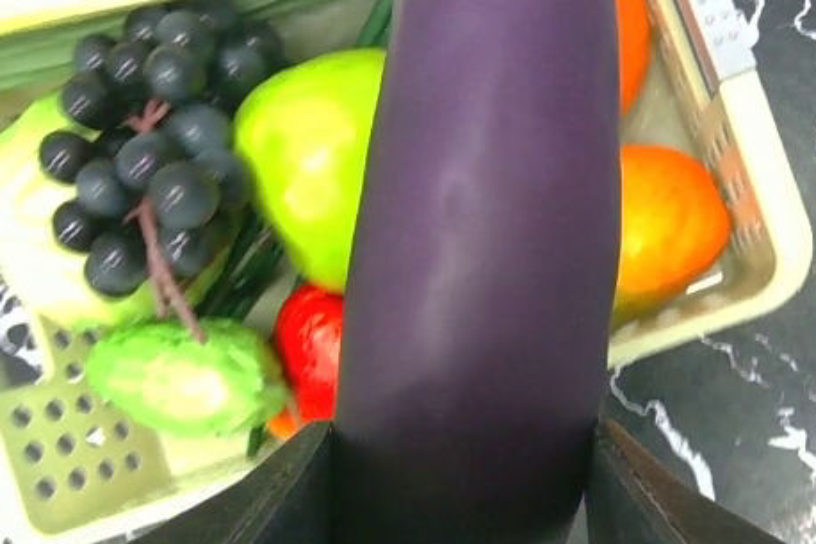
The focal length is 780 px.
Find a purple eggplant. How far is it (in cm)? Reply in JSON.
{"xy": [483, 261], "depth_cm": 12.1}
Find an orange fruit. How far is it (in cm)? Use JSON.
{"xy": [677, 222], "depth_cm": 24.7}
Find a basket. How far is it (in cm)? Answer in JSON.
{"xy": [89, 478], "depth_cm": 31.0}
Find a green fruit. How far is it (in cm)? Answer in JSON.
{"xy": [195, 389], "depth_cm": 26.0}
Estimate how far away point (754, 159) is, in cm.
21.3
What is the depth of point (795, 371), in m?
0.294
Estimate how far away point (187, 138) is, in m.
0.230
